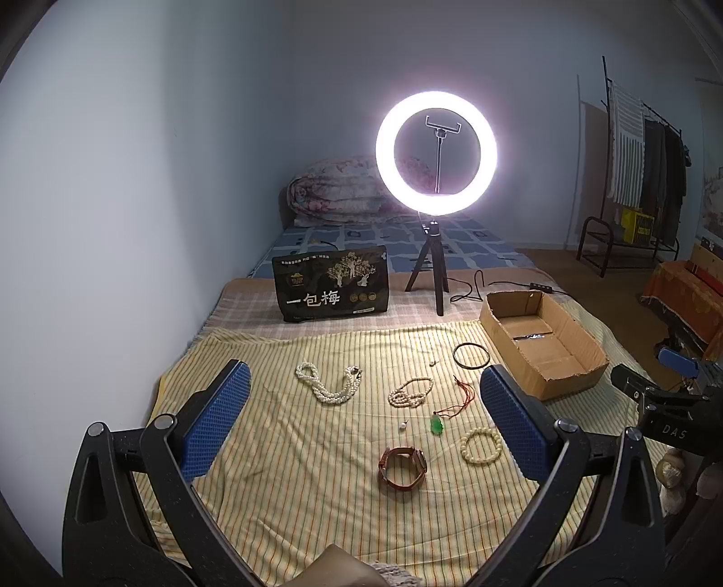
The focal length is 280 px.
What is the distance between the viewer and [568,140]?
1.518 metres

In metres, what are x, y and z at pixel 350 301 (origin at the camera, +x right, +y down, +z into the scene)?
(-0.025, 0.036, 0.590)

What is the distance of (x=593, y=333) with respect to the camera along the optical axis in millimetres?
468

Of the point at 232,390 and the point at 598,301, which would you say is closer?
the point at 232,390

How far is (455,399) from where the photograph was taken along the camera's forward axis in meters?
0.382

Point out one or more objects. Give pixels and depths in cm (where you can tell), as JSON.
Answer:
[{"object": "striped sheet", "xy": [280, 474], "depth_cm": 27.8}, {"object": "pearl necklace", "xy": [331, 397]}, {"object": "green pendant", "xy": [436, 425], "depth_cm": 34.3}, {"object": "brown leather watch", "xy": [402, 468], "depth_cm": 29.3}]

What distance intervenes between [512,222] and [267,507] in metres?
2.175

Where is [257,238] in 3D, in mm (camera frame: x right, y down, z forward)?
(-385, -172, 972)

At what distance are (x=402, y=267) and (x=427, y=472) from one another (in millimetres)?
658

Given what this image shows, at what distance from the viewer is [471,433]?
1.057 ft

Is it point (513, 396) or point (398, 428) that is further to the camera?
point (398, 428)

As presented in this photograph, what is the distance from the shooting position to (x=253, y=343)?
50.7 cm

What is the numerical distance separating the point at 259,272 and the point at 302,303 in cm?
36.8

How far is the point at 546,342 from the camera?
0.470 metres

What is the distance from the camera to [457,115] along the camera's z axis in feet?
1.474

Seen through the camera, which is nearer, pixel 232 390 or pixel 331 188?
pixel 232 390

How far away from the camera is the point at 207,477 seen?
9.97 inches

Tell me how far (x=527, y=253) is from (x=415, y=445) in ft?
6.555
